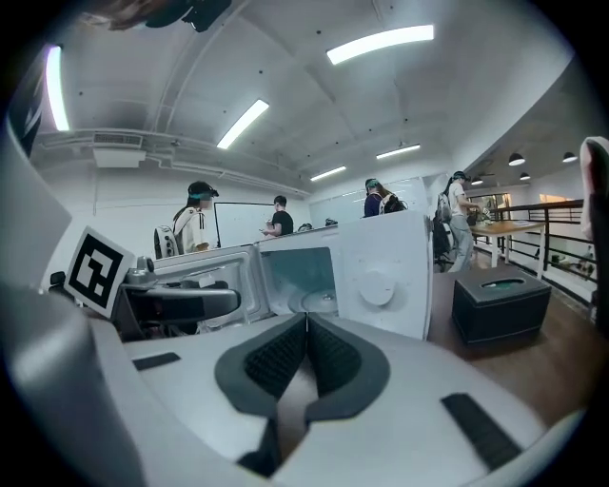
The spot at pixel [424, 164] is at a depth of 12 feet.
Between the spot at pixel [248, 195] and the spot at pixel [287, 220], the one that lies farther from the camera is the spot at pixel [248, 195].
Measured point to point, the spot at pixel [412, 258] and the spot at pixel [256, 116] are 9 feet apart.
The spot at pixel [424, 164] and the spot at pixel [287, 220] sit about 16 feet from each other.
